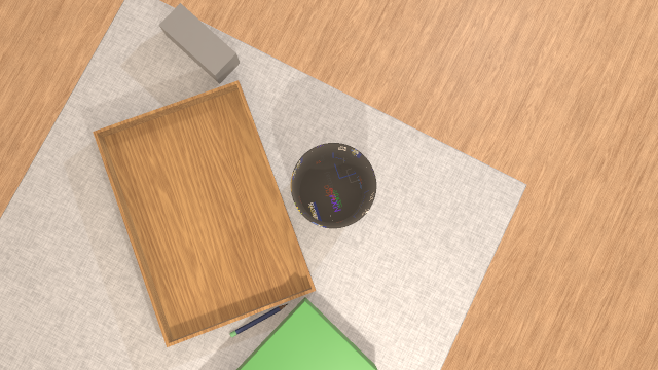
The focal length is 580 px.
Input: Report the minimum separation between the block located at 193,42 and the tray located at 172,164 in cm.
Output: approximately 1.5 cm
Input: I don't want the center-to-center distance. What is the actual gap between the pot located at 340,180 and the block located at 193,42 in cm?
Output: approximately 19.0 cm
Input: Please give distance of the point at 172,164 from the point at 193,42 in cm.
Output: approximately 19.3 cm
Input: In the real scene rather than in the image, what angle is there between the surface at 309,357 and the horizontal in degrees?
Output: approximately 0 degrees
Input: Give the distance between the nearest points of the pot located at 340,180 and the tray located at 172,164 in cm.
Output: approximately 1.8 cm
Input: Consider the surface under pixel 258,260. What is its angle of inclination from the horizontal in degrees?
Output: approximately 0 degrees
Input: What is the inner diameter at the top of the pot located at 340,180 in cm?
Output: approximately 12.0 cm
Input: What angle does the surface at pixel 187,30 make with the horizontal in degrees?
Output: approximately 0 degrees
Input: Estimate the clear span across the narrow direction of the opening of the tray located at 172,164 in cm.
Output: approximately 22.5 cm
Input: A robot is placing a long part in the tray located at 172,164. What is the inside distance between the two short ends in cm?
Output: approximately 33.5 cm
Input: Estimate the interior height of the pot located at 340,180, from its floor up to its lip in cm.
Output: approximately 10.0 cm
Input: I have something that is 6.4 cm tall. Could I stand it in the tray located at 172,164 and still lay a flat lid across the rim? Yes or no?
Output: no
